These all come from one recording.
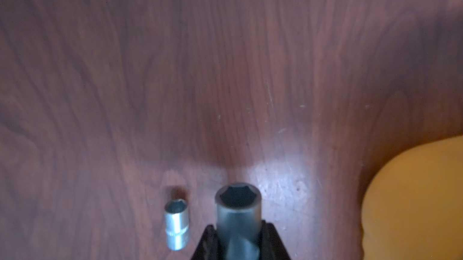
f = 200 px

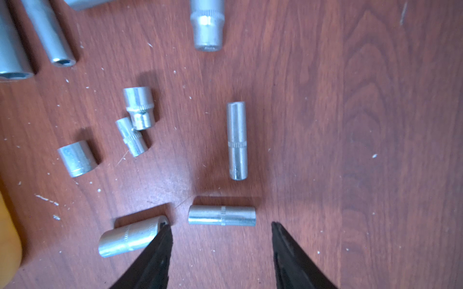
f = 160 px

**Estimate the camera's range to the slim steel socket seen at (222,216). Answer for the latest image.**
109 mm.

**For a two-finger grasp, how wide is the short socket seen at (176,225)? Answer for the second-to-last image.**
14 mm.

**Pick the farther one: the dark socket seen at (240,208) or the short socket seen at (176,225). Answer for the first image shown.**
The short socket.

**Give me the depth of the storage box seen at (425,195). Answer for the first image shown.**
87 mm.

